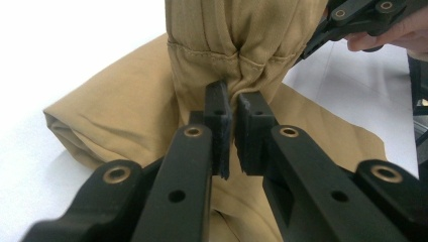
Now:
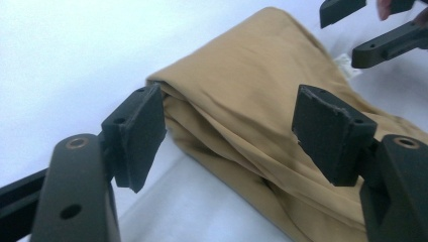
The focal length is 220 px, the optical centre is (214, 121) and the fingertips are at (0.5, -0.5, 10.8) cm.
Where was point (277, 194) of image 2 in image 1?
[227, 220]
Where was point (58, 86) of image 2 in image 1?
out of view
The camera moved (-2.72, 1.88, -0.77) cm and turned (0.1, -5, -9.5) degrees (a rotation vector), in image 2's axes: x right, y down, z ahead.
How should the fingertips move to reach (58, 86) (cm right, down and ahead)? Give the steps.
In image 1: out of view, so can't triangulate
Estimated depth ≈ 15.6 cm
Right of the camera = (x − centre x) × depth ÷ focal length = (58 − 214) × 15.6 ÷ 220 = -11.1 cm
Down from the camera = (y − centre y) × depth ÷ focal length = (86 − 121) × 15.6 ÷ 220 = -2.5 cm
Offset = (right, down, depth) − fingertips = (-11.1, -2.5, 15.6) − (0.5, -0.5, 10.8) = (-11.6, -2.0, 4.8) cm
Would closing now pinch that exact spot? no
